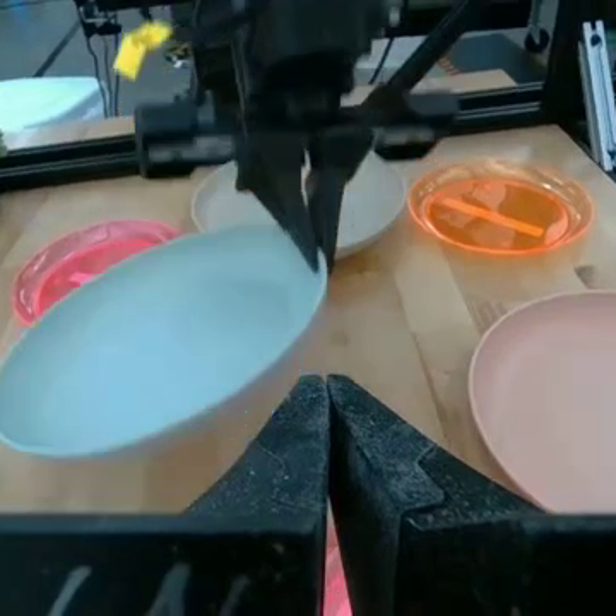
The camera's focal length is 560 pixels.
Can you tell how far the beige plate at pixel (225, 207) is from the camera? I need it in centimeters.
53.4 cm
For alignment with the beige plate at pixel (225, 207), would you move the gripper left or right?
Left
